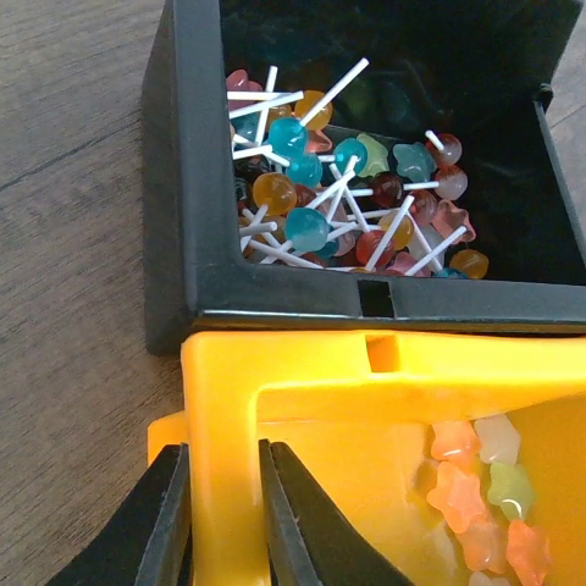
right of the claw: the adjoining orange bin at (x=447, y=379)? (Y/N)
Y

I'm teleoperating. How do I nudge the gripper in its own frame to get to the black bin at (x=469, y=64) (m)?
0.090 m to the right; 0.076 m up; 0.122 m forward

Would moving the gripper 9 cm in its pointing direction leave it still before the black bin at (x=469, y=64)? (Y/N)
Y

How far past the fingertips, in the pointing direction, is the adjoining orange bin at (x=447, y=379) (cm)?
around 1.1 cm

